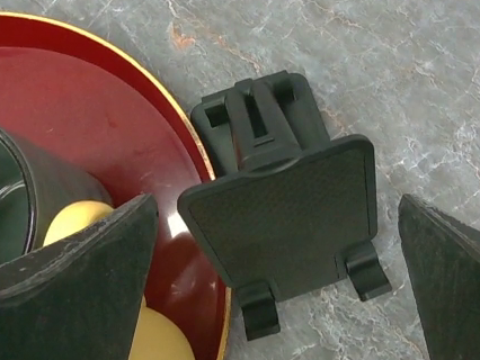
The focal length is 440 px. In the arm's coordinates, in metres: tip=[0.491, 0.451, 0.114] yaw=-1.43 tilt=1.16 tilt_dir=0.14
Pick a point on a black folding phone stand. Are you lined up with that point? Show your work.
Black folding phone stand: pixel (283, 223)
Where the gripper would land if it went straight down: (277, 210)
Gap right in the picture ≈ 0.002 m
Gap up in the picture ≈ -0.003 m
Picture right, in the arm's axes = (cos(yaw), sin(yaw)) = (cos(-1.43), sin(-1.43)) = (0.140, -0.990)
Picture up, in the arm's axes = (-sin(yaw), cos(yaw)) = (0.990, 0.140)
Move = gap right · picture right + gap up · picture up = 0.002 · (0.140, -0.990) + (-0.003) · (0.990, 0.140) = (-0.003, -0.002) m
Target = tip + move = (0.491, 0.451) + (-0.003, -0.002) = (0.488, 0.449) m
Distance to move = √((-0.003)² + (-0.002)²) = 0.004 m
Lined up (within 0.02 m)? 0.004 < 0.02, so yes
